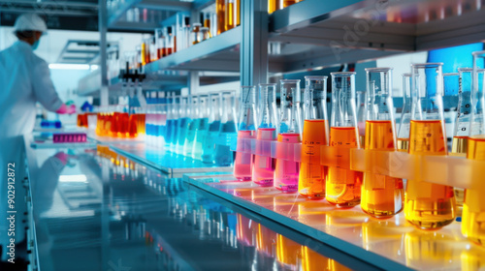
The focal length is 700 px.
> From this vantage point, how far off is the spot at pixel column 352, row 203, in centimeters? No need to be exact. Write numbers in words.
Ninety-six centimetres.
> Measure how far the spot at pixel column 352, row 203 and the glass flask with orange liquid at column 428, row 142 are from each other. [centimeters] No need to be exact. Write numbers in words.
Sixteen centimetres.
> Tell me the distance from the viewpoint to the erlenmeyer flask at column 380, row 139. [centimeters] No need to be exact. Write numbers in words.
Ninety-one centimetres.
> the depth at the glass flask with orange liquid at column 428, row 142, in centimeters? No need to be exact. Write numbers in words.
Eighty-four centimetres.
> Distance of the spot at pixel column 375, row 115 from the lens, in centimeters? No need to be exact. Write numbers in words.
Ninety-two centimetres.
